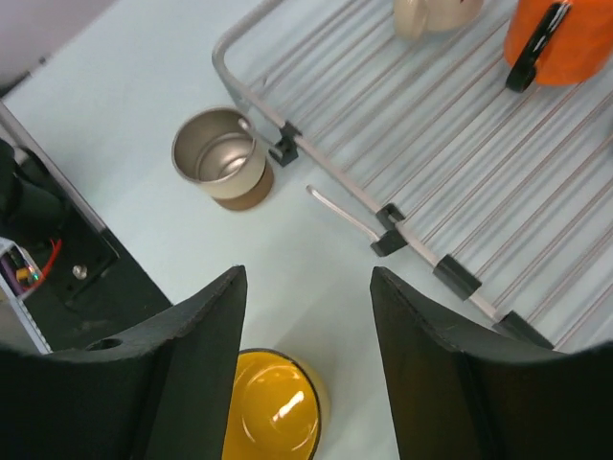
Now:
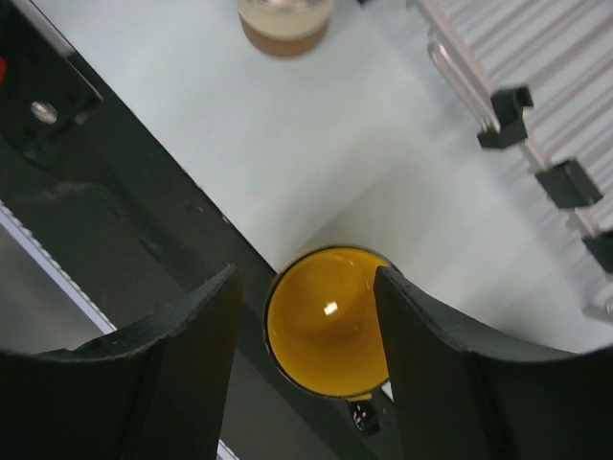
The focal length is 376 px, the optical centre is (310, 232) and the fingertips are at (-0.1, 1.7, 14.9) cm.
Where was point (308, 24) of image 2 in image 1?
[245, 187]
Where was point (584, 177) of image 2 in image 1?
[460, 268]
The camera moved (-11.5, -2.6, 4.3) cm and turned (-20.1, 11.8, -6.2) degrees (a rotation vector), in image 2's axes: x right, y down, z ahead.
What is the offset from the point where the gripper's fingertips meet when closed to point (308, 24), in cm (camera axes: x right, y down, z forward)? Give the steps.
Same point in image 1: (245, 187)
Lens distortion: small
With the camera's turn undone = (245, 187) rotated by (20.1, -11.8, 6.2) degrees = (161, 20)
Shift in x = 161 - 308 = -147 px
Pixels from centre = 161 - 310 = -149 px
Depth = (focal length * move right - pixels from centre * move ahead) / shift = (376 * (-11.5) - (-149) * 4.3) / (-147) = (-4324 - (-640.7)) / (-147) = -3683.3 / (-147) = 25.1 cm
Right of the camera ≈ -0.1 cm
Down from the camera ≈ -14.1 cm
From the fingertips = (right, down, depth) - fingertips = (-0.1, -14.1, 25.1) - (-0.1, 1.7, 14.9) = (0.0, -15.8, 10.2) cm
Between the fingers? no
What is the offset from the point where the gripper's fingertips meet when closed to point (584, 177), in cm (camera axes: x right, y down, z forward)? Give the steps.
Same point in image 1: (460, 268)
Lens distortion: small
With the camera's turn undone = (460, 268) rotated by (20.1, -11.8, 6.2) degrees = (380, 147)
Shift in x = 380 - 584 = -204 px
Pixels from centre = 380 - 310 = 70 px
Depth = (focal length * move right - pixels from centre * move ahead) / shift = (376 * (-11.5) - 70 * 4.3) / (-204) = (-4324 - 301) / (-204) = -4625 / (-204) = 22.7 cm
Right of the camera ≈ 16.8 cm
Down from the camera ≈ -3.3 cm
From the fingertips = (right, down, depth) - fingertips = (16.8, -3.3, 22.7) - (-0.1, 1.7, 14.9) = (16.9, -5.0, 7.8) cm
Between the fingers? no
